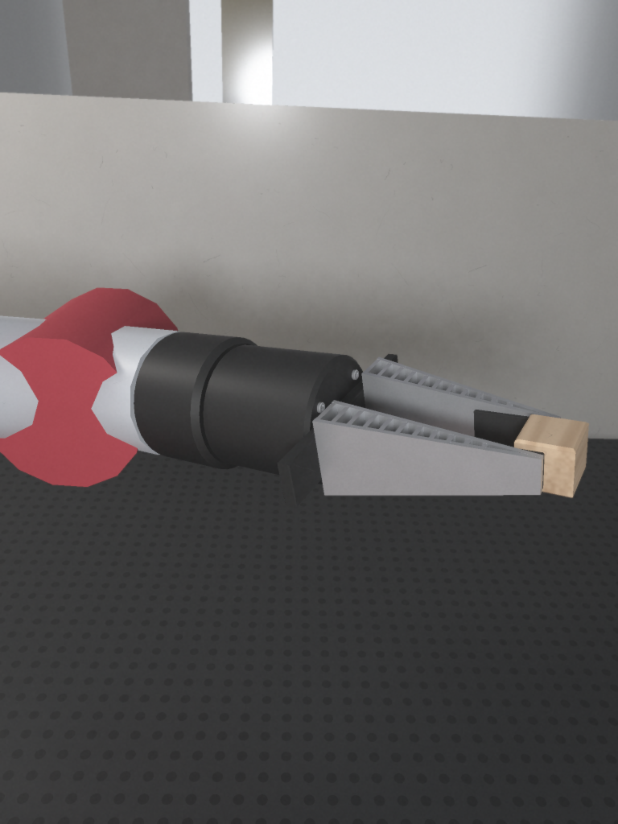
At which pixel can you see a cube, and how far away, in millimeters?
(557, 451), 241 millimeters

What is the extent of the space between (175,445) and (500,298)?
596mm

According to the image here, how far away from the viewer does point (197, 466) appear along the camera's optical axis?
0.77m

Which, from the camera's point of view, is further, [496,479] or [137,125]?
[137,125]

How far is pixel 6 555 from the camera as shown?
60.8 centimetres

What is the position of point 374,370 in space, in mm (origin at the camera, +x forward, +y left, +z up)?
(309, -32, 20)

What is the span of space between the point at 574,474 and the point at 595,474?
60.7 cm

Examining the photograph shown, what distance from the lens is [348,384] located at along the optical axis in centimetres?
30.6

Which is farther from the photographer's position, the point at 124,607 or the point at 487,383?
the point at 487,383

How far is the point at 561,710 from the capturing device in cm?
47.7

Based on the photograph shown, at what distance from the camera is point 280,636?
53.1 cm

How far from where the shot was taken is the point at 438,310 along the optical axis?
811 mm

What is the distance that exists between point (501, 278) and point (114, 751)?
0.65 m

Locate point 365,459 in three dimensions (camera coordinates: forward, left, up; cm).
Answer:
(26.9, -2.4, -2.0)

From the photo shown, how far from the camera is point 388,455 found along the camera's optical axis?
0.26m

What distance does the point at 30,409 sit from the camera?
34.6cm

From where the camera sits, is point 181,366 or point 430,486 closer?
point 430,486

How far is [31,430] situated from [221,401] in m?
0.12
